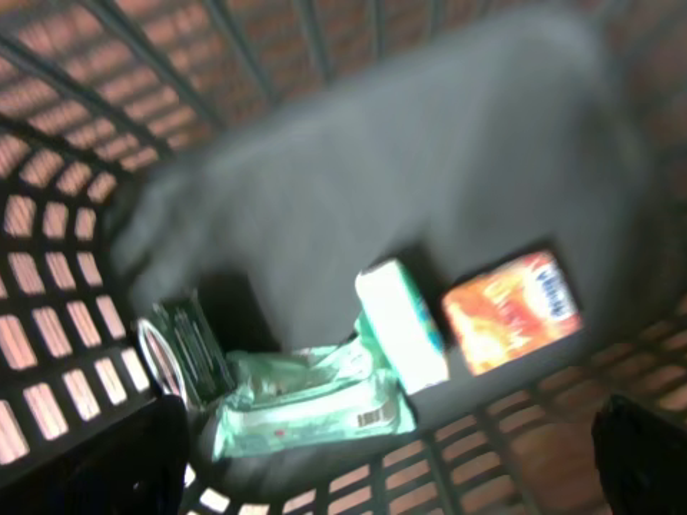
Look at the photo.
In the photo, the green packet at [317, 395] is found to the left of the gripper.
Along the gripper's pointing direction, the green packet at [317, 395] lies ahead of the fingertips by 14 centimeters.
